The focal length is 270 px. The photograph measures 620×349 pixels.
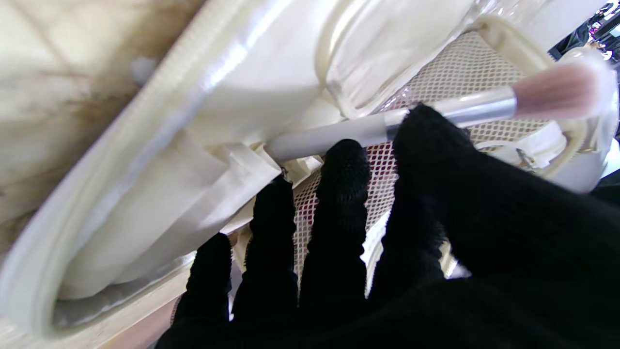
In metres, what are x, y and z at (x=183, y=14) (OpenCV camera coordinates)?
(-0.027, -0.033, 0.055)

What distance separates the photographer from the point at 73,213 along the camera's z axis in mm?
62

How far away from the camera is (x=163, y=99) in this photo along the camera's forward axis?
0.058 m

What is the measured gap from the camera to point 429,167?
2.88 inches

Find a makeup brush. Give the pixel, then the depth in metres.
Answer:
[479,107], 0.111 metres

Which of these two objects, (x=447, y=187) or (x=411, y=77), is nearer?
(x=447, y=187)

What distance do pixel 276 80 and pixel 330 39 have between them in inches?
0.80

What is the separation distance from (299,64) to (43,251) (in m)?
0.081

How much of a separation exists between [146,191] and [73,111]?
25 mm

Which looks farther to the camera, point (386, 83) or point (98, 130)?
point (386, 83)

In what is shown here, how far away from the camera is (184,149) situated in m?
0.069

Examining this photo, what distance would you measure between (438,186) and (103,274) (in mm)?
106

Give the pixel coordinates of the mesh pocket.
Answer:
(465, 72)

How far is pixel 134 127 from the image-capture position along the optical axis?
59mm

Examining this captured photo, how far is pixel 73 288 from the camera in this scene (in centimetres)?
8.1

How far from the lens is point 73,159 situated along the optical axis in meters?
0.067

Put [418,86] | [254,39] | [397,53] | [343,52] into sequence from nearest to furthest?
1. [254,39]
2. [343,52]
3. [397,53]
4. [418,86]

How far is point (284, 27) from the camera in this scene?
0.063 m

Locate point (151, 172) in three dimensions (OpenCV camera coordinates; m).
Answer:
(-0.043, 0.000, 0.071)
